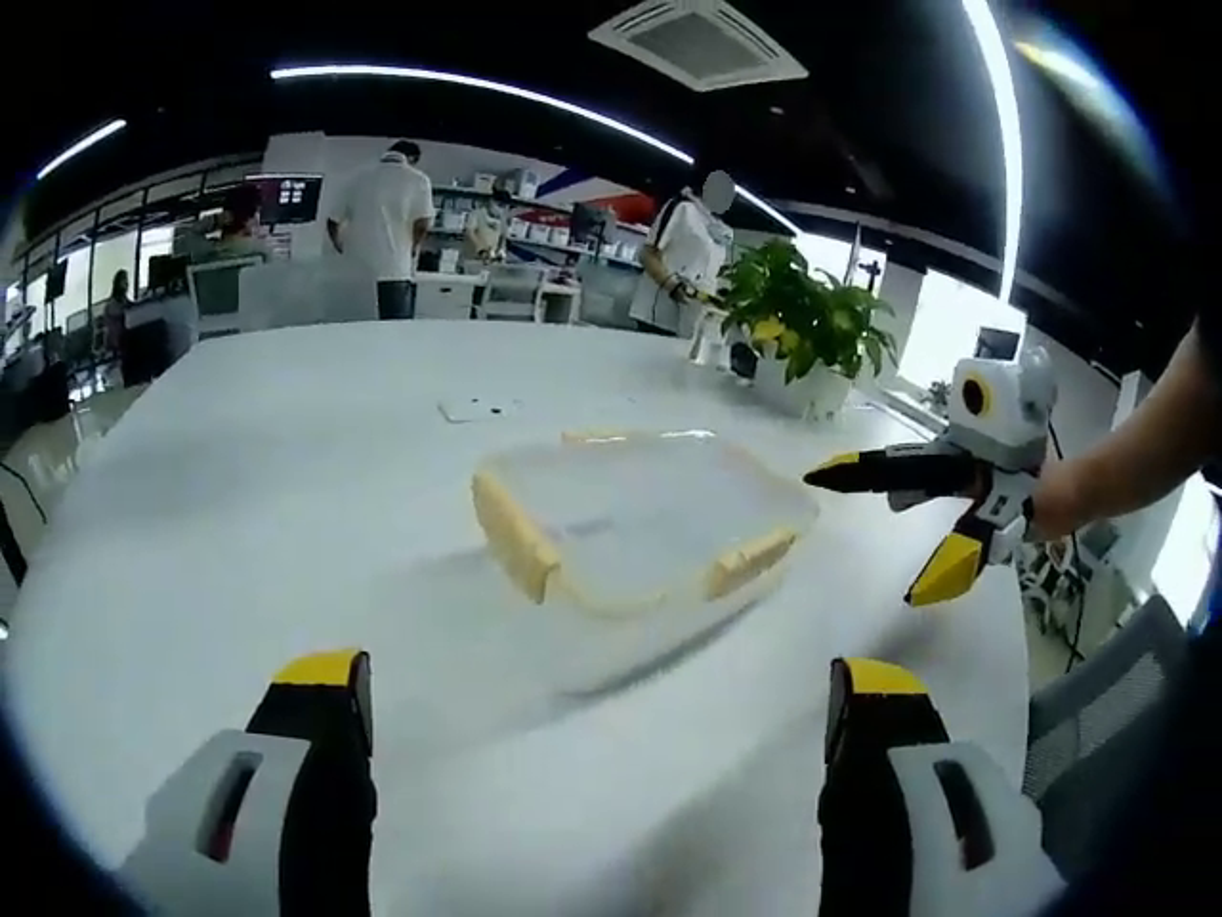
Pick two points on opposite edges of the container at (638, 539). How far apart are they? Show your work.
Actual size ≈ 12.3 cm
Edges: (616, 434), (696, 637)
Size in the image = √((696 - 616)² + (637 - 434)²) = 218 px
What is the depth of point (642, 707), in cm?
15.9
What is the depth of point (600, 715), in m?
0.152
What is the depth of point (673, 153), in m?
4.077
